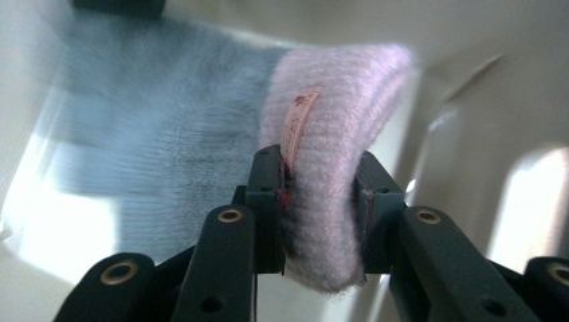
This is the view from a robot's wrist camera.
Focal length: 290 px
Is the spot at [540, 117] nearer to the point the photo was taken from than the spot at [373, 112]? No.
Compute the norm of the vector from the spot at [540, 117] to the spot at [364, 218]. Around 5 in.
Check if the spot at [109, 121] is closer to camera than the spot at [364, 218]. No.
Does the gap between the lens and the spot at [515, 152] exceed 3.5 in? Yes.
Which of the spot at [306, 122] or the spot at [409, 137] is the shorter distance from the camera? The spot at [306, 122].
